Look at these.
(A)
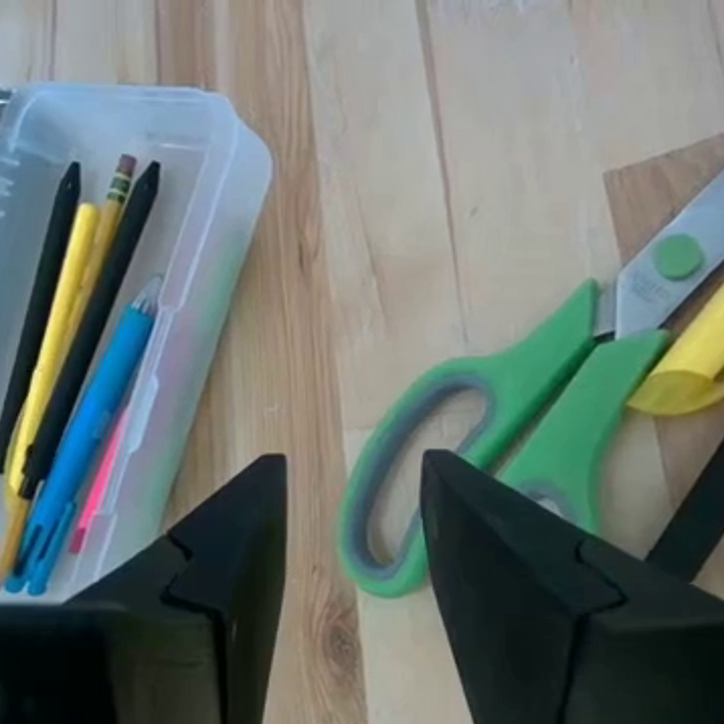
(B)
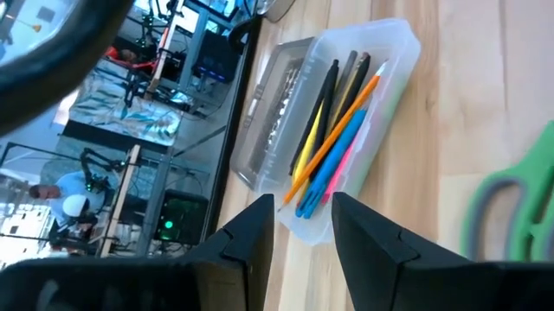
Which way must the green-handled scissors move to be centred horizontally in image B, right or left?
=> left
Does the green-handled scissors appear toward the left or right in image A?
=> right
